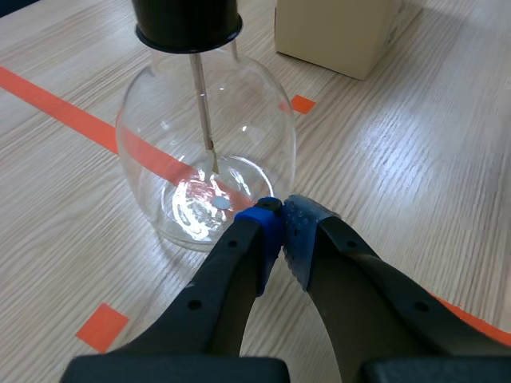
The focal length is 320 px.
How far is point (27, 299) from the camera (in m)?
0.17
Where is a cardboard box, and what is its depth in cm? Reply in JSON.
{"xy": [335, 32], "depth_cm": 26.0}
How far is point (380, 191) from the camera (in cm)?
20.8
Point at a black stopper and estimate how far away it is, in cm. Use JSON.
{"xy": [188, 20], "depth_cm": 9.9}
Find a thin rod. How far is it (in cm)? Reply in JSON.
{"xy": [203, 103], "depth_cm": 12.1}
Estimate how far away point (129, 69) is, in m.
0.30
